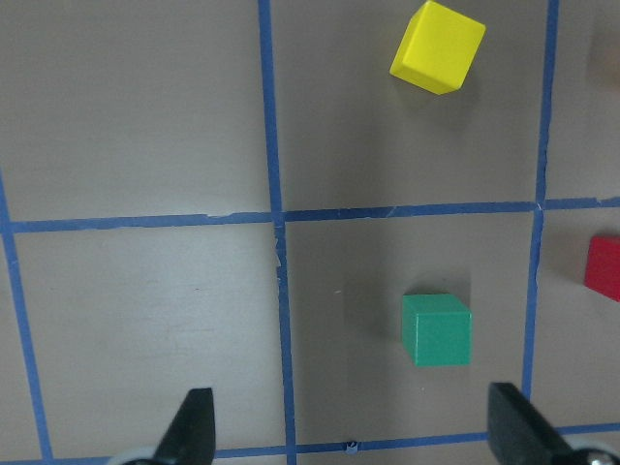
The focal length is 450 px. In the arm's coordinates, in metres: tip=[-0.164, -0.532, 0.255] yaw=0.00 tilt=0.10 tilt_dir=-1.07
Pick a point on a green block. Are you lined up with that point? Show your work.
Green block: pixel (436, 319)
Where the gripper would land: (313, 243)
Offset right in the image ≈ 0.103 m
Offset up in the image ≈ -0.058 m
Image right, in the arm's axes = (cos(yaw), sin(yaw)) = (cos(0.00), sin(0.00)) = (1.000, 0.000)
Image up, in the arm's axes = (-sin(yaw), cos(yaw)) = (0.000, 1.000)
Move = offset right × image right + offset up × image up = 0.103 × (1.000, 0.000) + (-0.058) × (0.000, 1.000) = (0.103, -0.058) m
Goal = tip + move = (-0.164, -0.532) + (0.103, -0.058) = (-0.061, -0.590) m
Distance to move = √(0.103² + (-0.058)²) = 0.118 m
Lined up (within 0.02 m)? 0.118 ≥ 0.02, so no
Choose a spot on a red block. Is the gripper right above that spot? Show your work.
Red block: pixel (604, 256)
Where the gripper would land: (313, 243)
Offset right in the image ≈ 0.267 m
Offset up in the image ≈ -0.013 m
Image right, in the arm's axes = (cos(yaw), sin(yaw)) = (cos(0.00), sin(0.00)) = (1.000, 0.000)
Image up, in the arm's axes = (-sin(yaw), cos(yaw)) = (0.000, 1.000)
Move = offset right × image right + offset up × image up = 0.267 × (1.000, 0.000) + (-0.013) × (0.000, 1.000) = (0.267, -0.013) m
Goal = tip + move = (-0.164, -0.532) + (0.267, -0.013) = (0.103, -0.545) m
Distance to move = √(0.267² + (-0.013)²) = 0.267 m
Lined up (within 0.02 m)? 0.267 ≥ 0.02, so no
